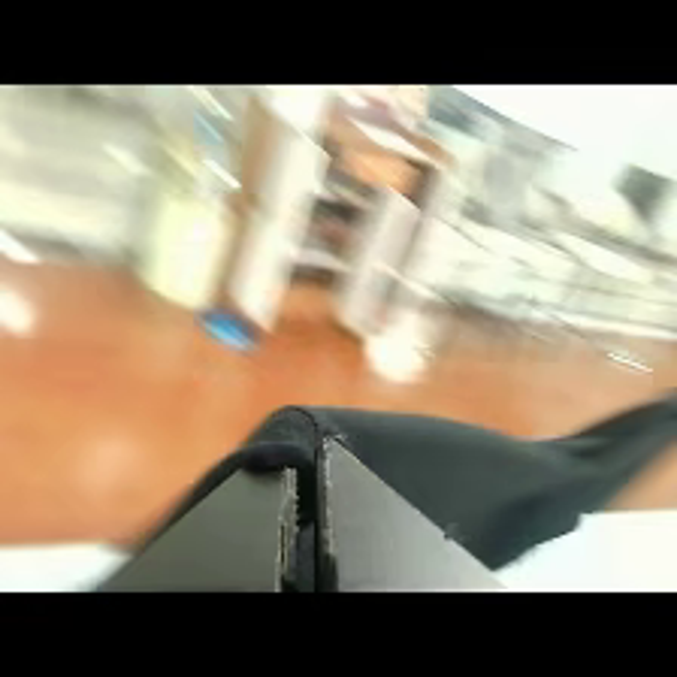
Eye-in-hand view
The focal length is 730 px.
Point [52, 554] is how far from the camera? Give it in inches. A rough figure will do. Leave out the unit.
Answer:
33
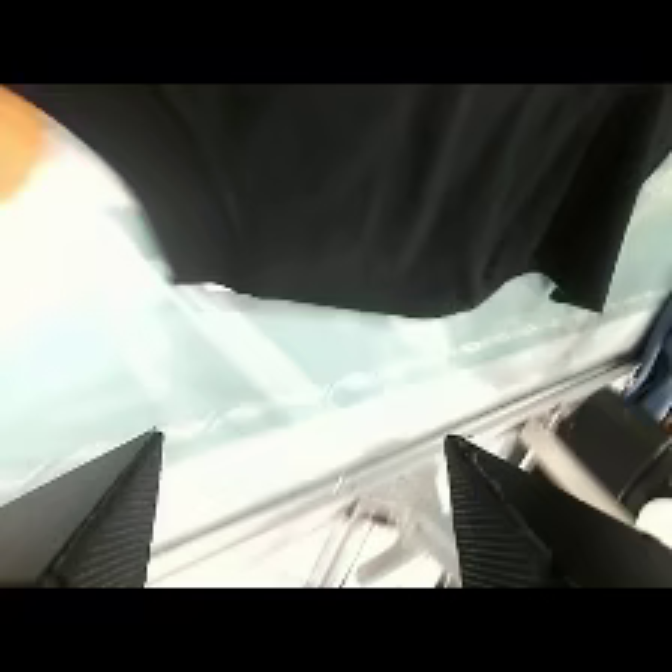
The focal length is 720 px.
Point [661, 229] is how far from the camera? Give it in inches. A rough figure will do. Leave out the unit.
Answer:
22
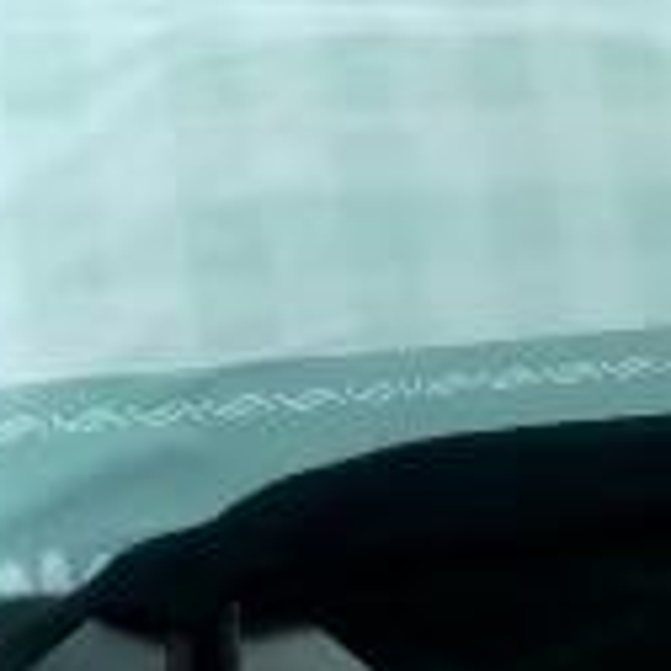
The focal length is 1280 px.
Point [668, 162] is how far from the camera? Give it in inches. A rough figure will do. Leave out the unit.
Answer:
27
